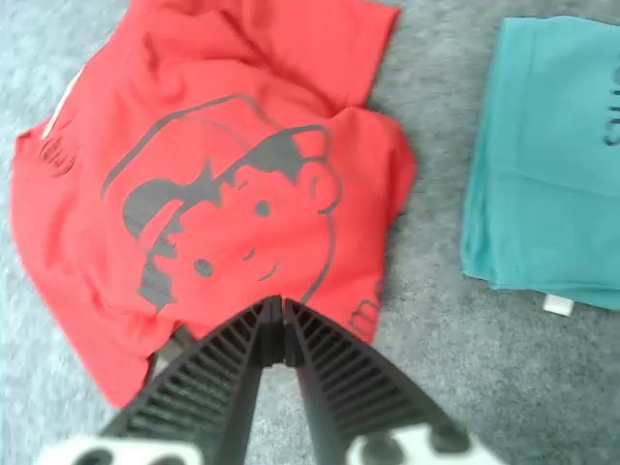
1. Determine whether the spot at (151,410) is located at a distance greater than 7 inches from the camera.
No.
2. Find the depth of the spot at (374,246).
8.9 inches.
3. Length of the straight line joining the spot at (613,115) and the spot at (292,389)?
9.4 inches.
